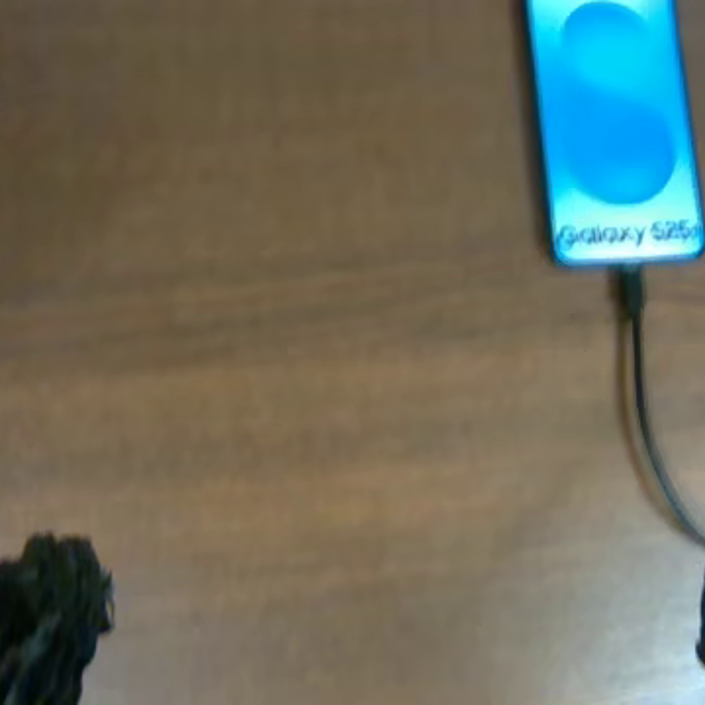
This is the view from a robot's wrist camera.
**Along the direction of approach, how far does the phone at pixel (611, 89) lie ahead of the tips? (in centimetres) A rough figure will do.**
~26 centimetres.

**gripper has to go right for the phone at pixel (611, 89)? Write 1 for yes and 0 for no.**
1

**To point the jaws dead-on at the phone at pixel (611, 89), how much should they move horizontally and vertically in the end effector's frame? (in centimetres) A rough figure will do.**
Right by 9 centimetres, up by 5 centimetres.

